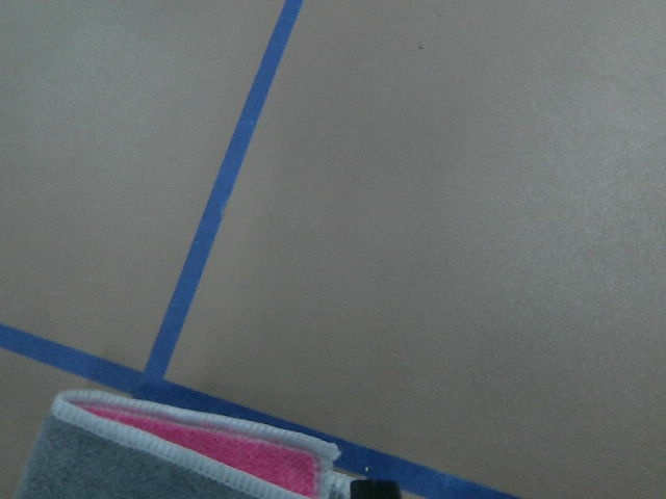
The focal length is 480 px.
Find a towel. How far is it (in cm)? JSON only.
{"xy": [105, 446], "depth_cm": 17.2}
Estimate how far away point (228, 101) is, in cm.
24.5
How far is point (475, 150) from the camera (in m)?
0.211
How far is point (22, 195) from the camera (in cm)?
25.0
